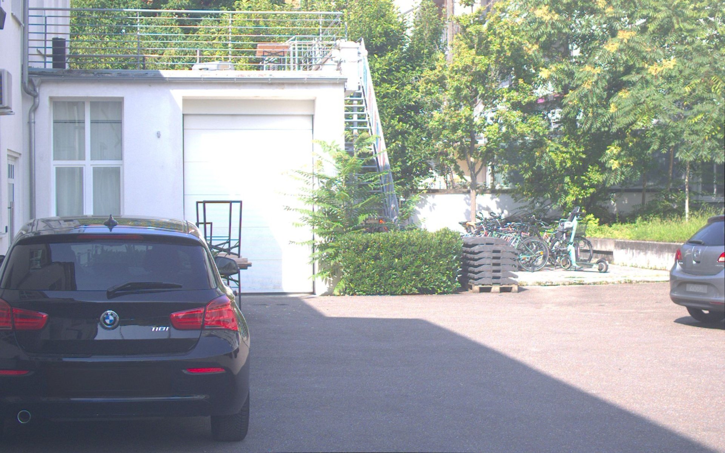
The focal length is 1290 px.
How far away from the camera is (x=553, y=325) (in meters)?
16.4

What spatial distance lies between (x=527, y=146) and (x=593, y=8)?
15.3 feet

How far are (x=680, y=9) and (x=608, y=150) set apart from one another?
391 cm

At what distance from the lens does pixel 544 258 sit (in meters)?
26.9

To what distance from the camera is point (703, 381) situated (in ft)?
37.3

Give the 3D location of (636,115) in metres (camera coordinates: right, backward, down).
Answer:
(6.15, -28.85, -2.36)

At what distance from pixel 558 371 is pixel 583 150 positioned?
64.3 feet

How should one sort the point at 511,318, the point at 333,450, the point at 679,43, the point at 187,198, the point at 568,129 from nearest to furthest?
the point at 333,450, the point at 511,318, the point at 187,198, the point at 679,43, the point at 568,129

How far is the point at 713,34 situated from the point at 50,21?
1524 cm

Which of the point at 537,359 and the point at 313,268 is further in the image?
the point at 313,268

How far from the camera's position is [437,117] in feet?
115

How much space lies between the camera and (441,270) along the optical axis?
22022 mm

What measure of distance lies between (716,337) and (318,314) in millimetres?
5522

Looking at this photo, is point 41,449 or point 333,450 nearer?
point 41,449

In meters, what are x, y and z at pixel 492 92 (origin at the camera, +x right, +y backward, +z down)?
(3.15, -30.82, -3.07)

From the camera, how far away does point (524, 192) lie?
33137mm

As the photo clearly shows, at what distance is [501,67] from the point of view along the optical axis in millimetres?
30901

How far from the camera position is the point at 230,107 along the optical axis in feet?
79.2

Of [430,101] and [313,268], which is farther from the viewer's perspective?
[430,101]

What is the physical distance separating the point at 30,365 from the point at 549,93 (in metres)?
28.1

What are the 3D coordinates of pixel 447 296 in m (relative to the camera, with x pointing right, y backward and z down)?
(1.46, -21.57, 1.24)

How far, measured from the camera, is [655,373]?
11.9 m

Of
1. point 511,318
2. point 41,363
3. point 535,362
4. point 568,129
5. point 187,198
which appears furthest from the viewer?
point 568,129
